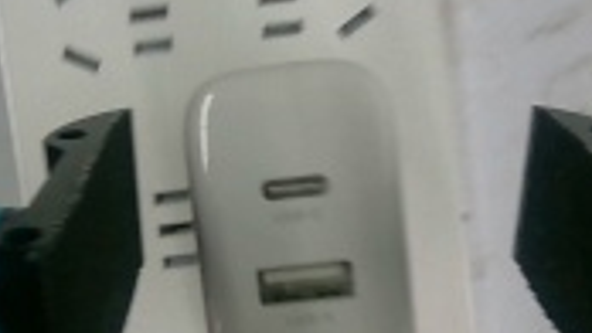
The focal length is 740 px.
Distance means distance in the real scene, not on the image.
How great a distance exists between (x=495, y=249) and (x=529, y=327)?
21 mm

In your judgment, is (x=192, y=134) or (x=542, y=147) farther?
(x=192, y=134)

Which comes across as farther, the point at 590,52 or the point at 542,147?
the point at 590,52

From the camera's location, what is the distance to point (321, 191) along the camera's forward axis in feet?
0.467

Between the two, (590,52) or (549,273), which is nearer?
(549,273)

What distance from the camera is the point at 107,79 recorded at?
144mm

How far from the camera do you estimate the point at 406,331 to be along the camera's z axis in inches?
5.67

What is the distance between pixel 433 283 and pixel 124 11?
80 millimetres

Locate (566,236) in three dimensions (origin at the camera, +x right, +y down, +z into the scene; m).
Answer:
(0.036, 0.009, 0.100)

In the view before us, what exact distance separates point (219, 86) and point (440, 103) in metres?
0.043

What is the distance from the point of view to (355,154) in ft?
0.470

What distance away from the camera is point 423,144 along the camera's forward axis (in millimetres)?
144

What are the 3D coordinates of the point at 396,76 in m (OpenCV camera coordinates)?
(0.019, -0.017, 0.144)

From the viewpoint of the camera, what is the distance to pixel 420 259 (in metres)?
0.145

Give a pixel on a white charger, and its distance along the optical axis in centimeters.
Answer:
[301, 239], 14.1 centimeters

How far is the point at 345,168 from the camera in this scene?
0.469 ft

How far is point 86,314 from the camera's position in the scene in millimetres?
86

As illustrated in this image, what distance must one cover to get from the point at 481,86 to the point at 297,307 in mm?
70
